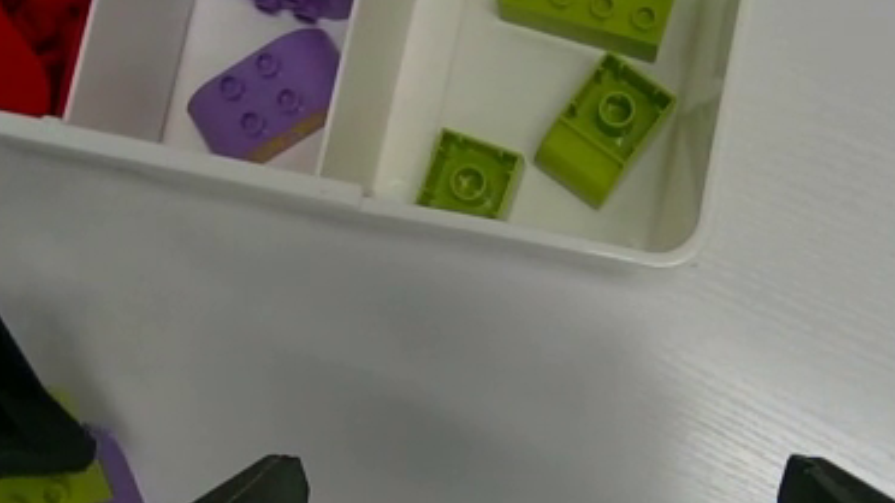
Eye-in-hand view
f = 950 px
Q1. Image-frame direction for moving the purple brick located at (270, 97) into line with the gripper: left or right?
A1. right

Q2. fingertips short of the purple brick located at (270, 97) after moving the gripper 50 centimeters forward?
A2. No.

